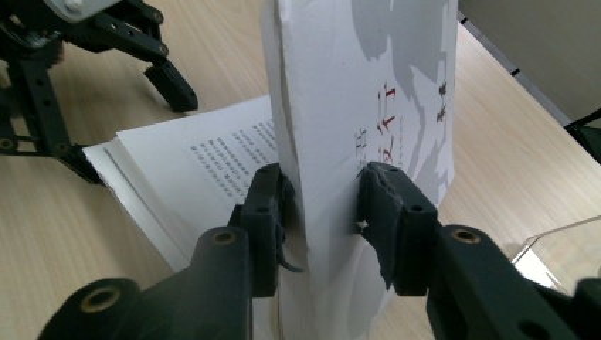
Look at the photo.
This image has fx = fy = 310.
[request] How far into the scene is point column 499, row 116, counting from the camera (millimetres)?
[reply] 379
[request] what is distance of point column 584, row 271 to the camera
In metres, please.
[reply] 0.293
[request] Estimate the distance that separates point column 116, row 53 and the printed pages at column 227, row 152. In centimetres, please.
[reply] 13.5
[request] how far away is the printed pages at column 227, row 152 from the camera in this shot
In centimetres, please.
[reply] 23.3
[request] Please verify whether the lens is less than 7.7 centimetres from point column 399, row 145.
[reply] No.
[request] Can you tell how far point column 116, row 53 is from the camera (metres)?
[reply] 0.259
